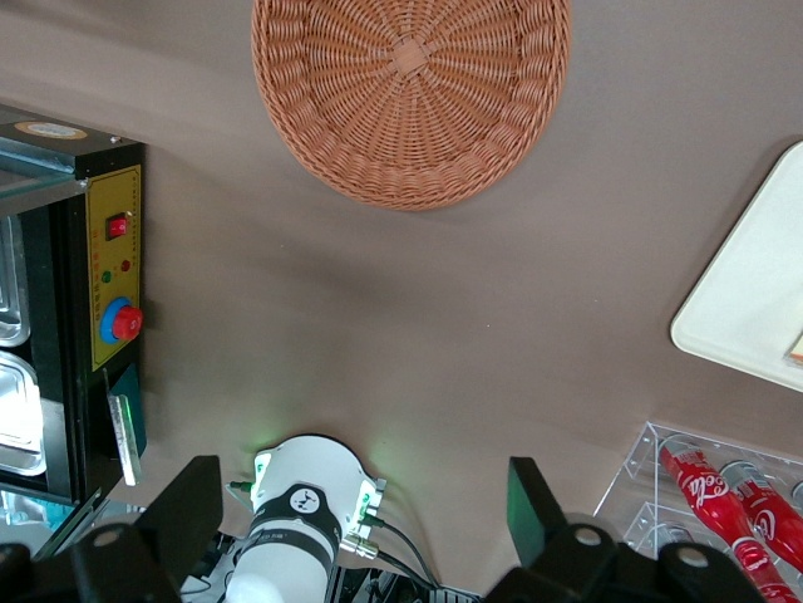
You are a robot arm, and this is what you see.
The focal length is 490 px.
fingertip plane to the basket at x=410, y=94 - 376 millimetres.
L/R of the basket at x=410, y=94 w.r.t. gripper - Right.
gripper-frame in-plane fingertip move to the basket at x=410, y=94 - 21 millimetres right; 212 millimetres up.
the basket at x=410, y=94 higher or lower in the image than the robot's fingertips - Higher.
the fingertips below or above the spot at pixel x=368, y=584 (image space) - Above.
